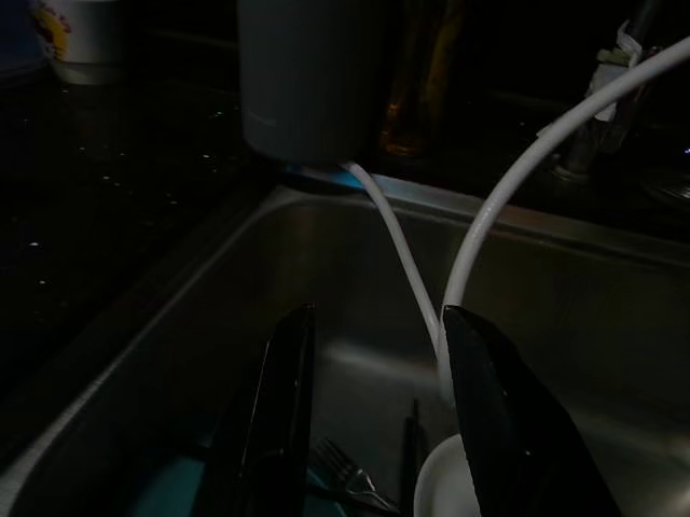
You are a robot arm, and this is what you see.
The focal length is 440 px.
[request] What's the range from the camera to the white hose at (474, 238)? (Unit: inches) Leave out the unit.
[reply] 10.0
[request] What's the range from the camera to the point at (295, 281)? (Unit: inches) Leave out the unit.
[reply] 16.0
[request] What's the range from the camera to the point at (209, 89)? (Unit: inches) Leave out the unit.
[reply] 19.6
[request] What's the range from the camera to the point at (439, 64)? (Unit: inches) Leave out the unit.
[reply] 14.2
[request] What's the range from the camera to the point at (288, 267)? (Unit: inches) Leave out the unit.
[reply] 15.5
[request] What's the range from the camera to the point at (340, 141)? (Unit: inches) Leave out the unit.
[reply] 14.3
